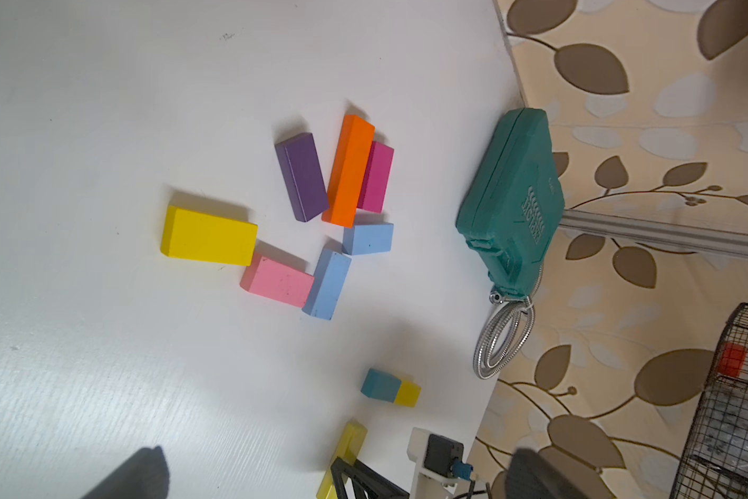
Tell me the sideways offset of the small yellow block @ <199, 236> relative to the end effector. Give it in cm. left 9.1 cm
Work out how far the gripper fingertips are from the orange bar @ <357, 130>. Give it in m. roughly 0.265 m
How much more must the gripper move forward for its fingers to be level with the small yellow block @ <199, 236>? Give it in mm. roughly 153 mm
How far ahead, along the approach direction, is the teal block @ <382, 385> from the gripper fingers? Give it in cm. roughly 25.8 cm
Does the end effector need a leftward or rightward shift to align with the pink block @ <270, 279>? left
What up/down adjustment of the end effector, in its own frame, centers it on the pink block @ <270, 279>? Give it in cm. down 4.7 cm
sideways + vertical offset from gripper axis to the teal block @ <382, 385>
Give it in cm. right 5.4 cm, down 22.5 cm
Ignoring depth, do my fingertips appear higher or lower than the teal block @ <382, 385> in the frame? lower
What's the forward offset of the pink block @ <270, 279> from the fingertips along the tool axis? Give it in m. roughly 0.183 m
